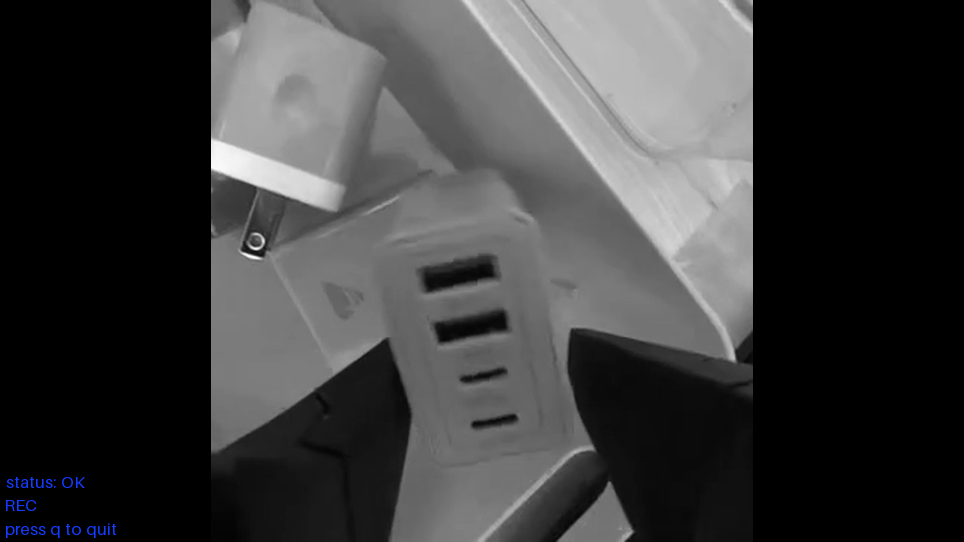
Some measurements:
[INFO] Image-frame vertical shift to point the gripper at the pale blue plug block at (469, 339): Up.
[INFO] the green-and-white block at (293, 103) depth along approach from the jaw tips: 15mm.
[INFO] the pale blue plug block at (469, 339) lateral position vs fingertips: Left: 8mm.
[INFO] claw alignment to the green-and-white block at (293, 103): Left: 45mm and up: 53mm.
